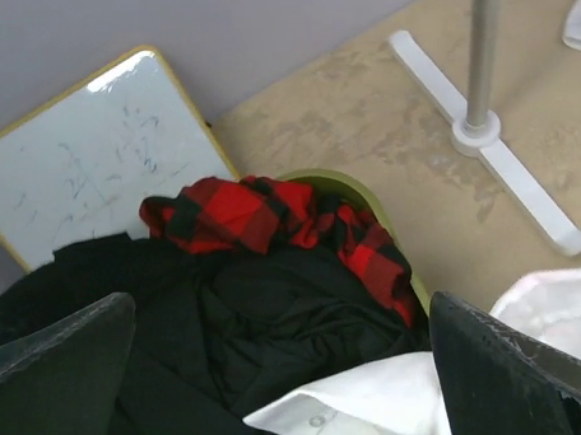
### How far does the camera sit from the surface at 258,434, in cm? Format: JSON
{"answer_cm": 38.5}

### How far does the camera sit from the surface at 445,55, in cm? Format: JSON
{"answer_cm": 67.4}

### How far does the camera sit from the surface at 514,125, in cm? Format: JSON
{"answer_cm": 61.0}

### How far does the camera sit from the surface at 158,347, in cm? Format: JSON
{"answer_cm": 42.6}

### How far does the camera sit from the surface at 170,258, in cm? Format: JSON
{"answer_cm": 45.8}

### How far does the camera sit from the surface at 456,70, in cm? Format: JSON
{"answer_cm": 66.1}

